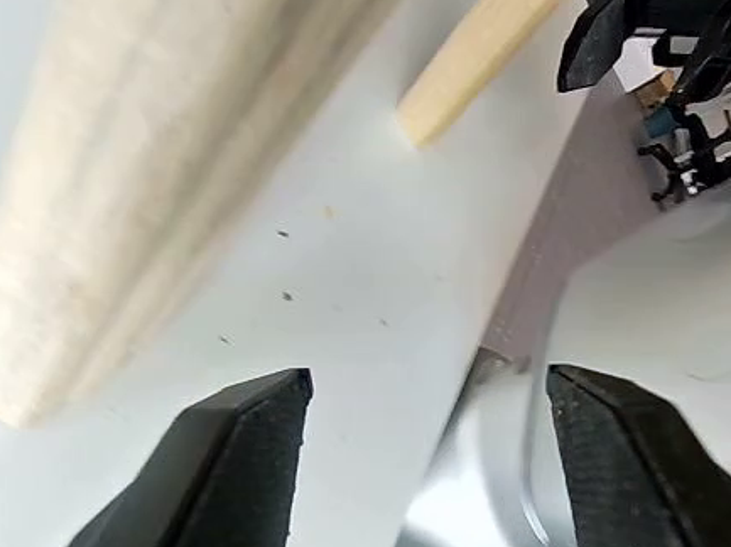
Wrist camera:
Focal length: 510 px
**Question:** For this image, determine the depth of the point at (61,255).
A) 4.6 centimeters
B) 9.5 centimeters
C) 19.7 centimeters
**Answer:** B)

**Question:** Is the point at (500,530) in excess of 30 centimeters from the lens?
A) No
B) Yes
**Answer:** A)

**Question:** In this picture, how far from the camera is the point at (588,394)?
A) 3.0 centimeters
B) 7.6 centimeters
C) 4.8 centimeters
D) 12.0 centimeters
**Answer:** B)

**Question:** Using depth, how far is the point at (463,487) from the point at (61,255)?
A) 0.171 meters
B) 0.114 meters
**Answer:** A)

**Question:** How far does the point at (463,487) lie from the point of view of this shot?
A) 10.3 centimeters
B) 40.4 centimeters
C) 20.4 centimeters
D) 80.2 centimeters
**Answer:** C)

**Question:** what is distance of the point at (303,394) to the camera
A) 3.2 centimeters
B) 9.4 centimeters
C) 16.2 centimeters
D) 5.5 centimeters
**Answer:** B)

